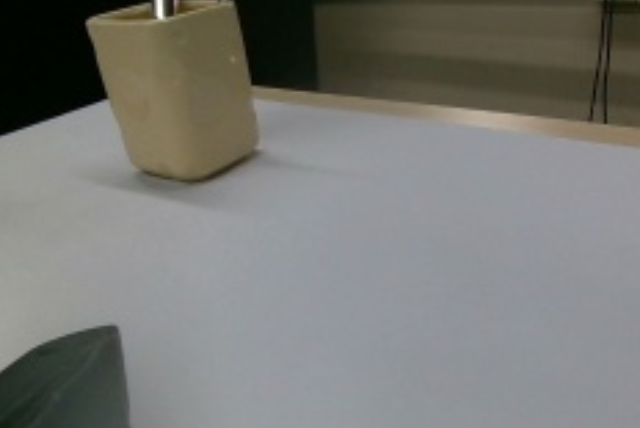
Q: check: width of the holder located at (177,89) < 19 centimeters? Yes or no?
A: yes
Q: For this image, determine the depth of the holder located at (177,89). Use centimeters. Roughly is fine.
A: 39 centimeters
